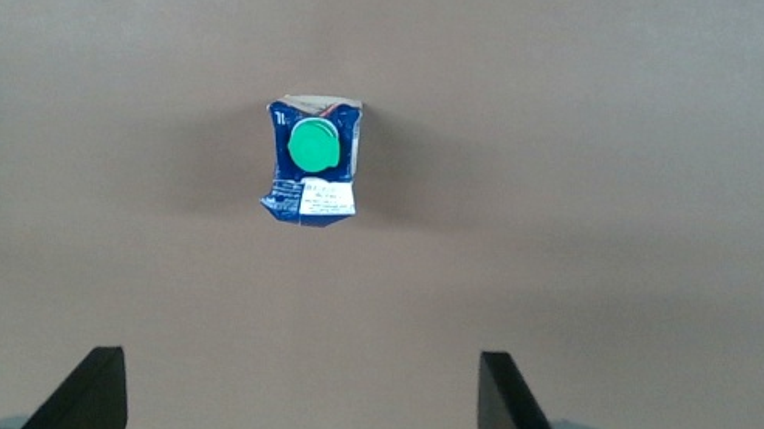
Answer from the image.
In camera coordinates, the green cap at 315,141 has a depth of 14.9 in.
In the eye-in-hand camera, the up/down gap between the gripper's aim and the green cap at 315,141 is 1.5 in up.
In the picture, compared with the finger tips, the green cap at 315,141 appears higher.
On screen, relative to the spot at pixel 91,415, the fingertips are higher.
